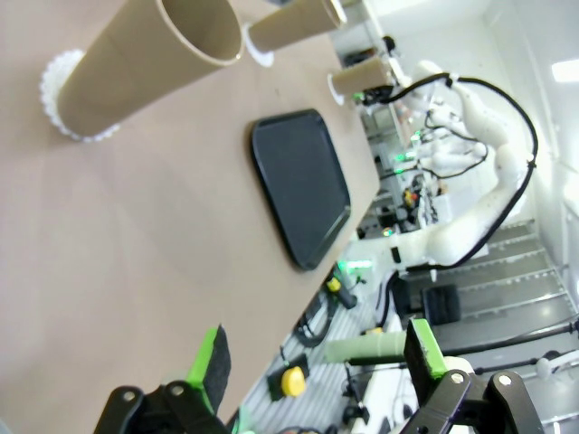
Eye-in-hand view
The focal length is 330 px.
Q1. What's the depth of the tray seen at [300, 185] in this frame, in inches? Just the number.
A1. 23.6

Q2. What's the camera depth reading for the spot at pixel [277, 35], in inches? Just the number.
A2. 20.8

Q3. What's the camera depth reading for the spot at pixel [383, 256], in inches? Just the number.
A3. 40.3

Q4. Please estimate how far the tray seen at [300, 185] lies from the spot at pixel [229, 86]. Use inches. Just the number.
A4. 8.7

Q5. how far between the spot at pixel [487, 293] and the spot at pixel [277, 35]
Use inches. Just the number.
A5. 171.2

